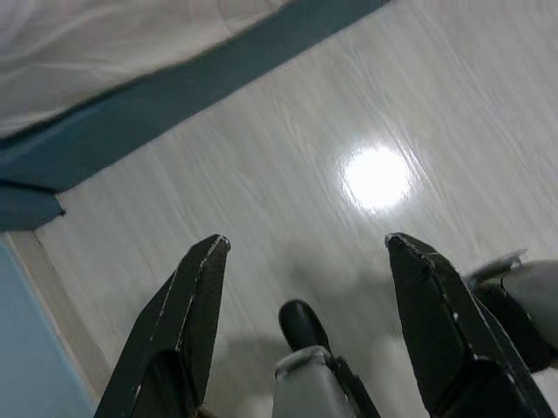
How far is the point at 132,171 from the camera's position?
0.72 metres

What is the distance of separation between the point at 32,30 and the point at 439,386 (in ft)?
1.52

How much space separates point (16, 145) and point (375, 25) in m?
0.67

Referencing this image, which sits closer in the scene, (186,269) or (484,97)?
(186,269)

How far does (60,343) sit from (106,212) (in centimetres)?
25.3

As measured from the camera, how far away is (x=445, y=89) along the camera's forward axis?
700 mm

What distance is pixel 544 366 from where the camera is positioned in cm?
28.9

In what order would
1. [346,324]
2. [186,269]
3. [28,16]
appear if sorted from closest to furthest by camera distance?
[186,269] < [28,16] < [346,324]

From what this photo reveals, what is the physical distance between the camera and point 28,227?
2.291 feet

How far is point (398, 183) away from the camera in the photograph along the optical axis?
69.0 cm

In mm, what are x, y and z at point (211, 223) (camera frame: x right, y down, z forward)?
(-145, 30, 706)

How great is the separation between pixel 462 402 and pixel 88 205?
0.78 m

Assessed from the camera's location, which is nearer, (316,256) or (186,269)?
(186,269)

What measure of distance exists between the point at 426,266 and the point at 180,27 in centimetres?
47.6

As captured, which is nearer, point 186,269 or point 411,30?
point 186,269

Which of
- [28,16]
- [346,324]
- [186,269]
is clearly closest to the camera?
[186,269]

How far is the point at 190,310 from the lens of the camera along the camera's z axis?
75 millimetres

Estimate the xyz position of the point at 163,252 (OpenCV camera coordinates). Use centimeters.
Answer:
(-24.1, 8.9, 70.9)

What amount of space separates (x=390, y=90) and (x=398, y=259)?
67.5cm

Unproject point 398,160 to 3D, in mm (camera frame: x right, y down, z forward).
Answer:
(220, -92, 694)

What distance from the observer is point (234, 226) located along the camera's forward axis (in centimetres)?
70.2

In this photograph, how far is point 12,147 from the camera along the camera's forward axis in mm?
522

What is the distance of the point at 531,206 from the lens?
674 mm
